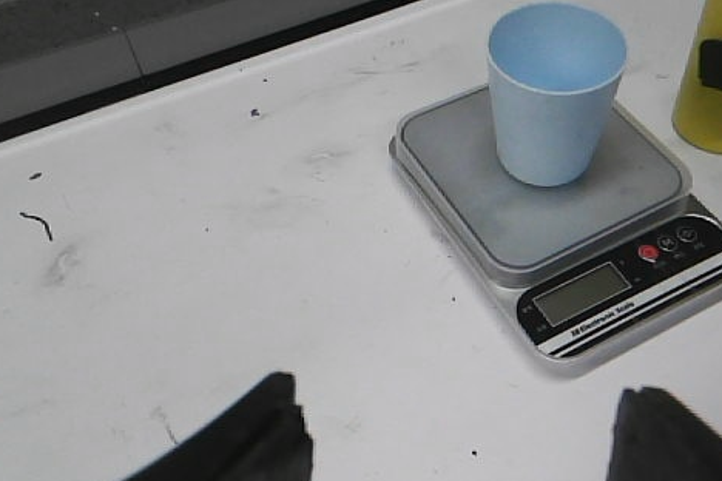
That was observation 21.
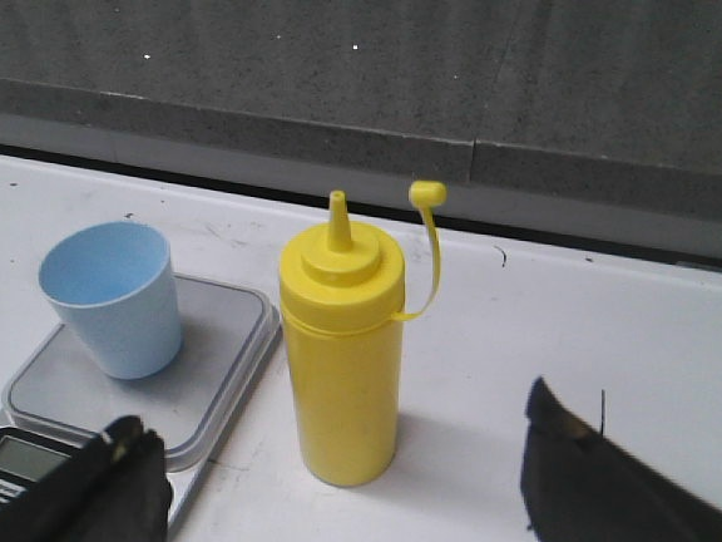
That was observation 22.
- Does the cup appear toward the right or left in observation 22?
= left
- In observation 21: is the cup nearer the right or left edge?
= right
